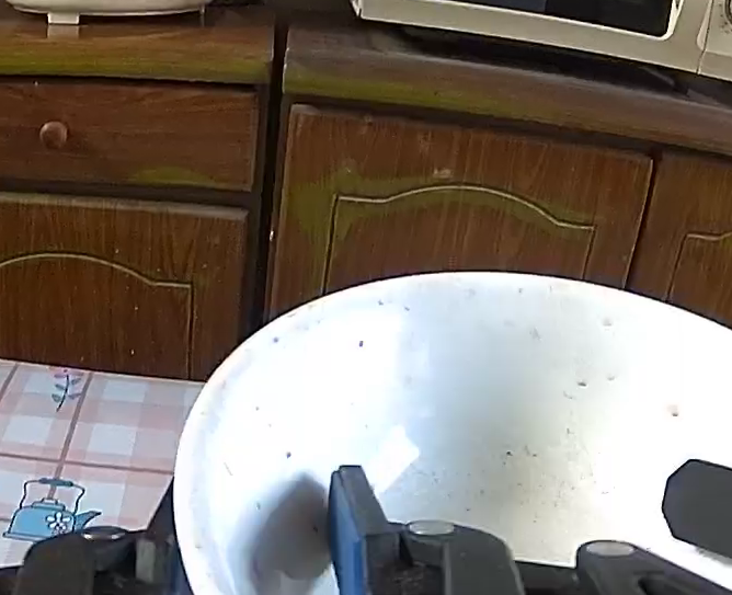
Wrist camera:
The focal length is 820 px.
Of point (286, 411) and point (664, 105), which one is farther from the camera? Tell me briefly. Point (664, 105) is deeper.
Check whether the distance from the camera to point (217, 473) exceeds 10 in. no
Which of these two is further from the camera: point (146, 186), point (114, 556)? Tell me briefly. My answer is point (146, 186).
